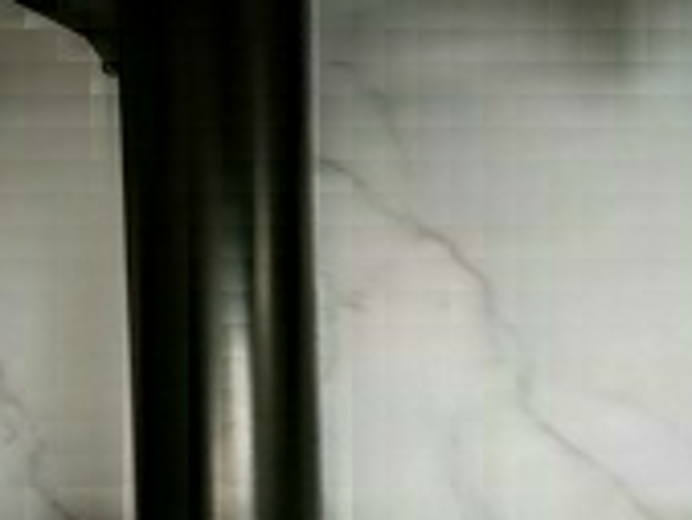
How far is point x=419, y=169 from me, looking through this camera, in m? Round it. around 0.22 meters
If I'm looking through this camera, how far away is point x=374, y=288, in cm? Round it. around 22 centimeters
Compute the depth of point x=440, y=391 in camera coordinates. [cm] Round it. around 22 centimeters
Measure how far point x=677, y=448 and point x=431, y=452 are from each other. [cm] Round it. around 4 centimeters
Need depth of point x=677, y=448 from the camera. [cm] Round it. around 22 centimeters
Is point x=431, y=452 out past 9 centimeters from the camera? yes
